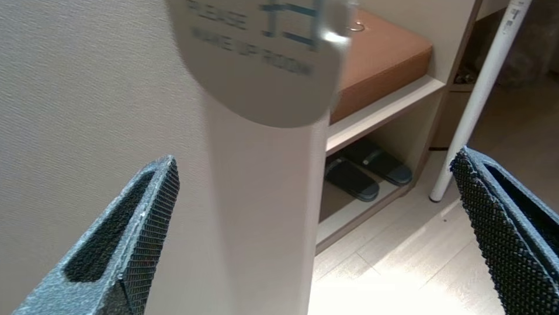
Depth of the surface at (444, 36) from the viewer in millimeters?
around 930 millimetres
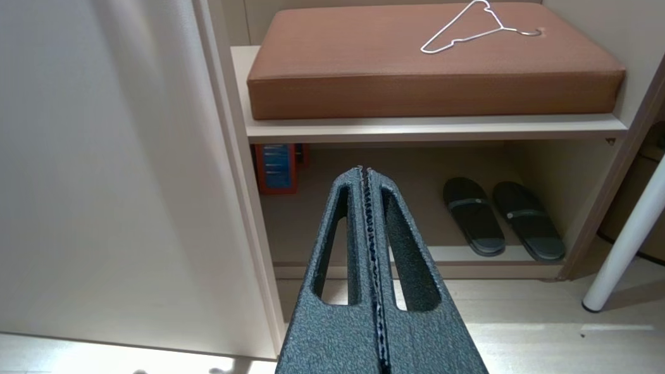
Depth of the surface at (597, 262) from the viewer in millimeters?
around 1010 millimetres
